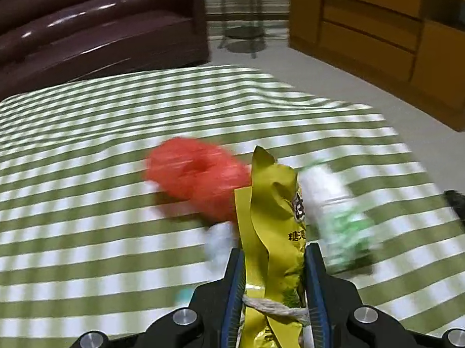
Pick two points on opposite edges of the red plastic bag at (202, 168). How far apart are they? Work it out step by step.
Physical span ≈ 4.4 cm
Opposite edges: (183, 201), (217, 146)
Apparent span = √((217 - 183)² + (201 - 146)²) = 65 px
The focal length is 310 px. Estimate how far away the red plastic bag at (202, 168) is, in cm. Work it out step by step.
Distance from the camera = focal length × physical span / apparent span = 310 × 4.4 / 65 = 21.0 cm
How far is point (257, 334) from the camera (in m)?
0.098
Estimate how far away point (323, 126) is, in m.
0.298
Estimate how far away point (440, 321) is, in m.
0.148
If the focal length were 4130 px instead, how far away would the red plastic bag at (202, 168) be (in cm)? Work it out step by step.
Distance from the camera = focal length × physical span / apparent span = 4130 × 4.4 / 65 = 279.6 cm
